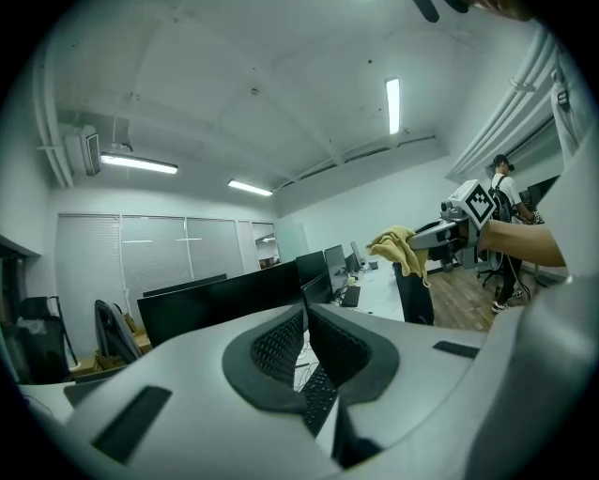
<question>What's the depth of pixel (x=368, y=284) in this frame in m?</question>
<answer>1.40 meters.</answer>
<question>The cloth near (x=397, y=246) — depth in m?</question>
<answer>0.23 meters.</answer>
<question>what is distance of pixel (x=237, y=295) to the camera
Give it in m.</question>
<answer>0.43 meters.</answer>
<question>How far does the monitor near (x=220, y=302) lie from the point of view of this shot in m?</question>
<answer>0.38 meters.</answer>
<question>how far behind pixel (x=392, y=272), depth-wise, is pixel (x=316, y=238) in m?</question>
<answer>2.56 meters.</answer>
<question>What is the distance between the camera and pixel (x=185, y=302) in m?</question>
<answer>0.31 meters.</answer>
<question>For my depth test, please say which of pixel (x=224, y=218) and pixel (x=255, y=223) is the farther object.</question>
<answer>Pixel (x=255, y=223).</answer>
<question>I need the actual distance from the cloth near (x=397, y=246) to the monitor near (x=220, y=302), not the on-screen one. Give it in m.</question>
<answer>0.49 meters.</answer>
